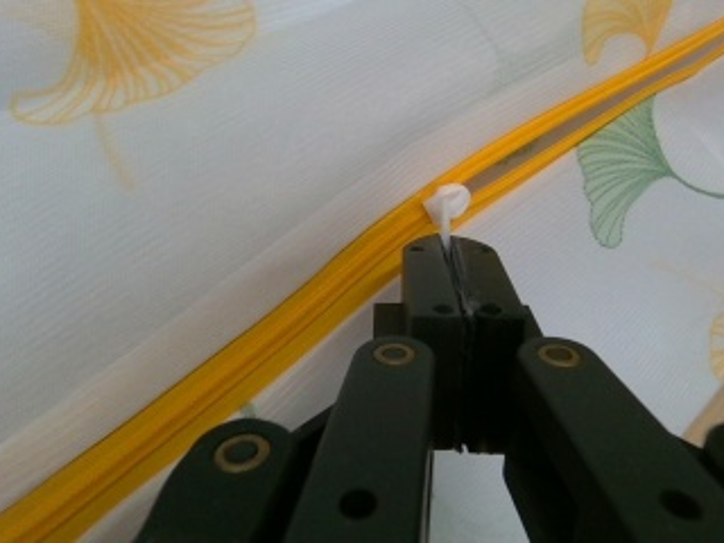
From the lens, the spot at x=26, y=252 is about 111 mm away.
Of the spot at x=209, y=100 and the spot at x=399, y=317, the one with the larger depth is the spot at x=209, y=100.
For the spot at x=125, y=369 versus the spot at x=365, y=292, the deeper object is the spot at x=365, y=292.
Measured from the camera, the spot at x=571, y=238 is 154 mm away.
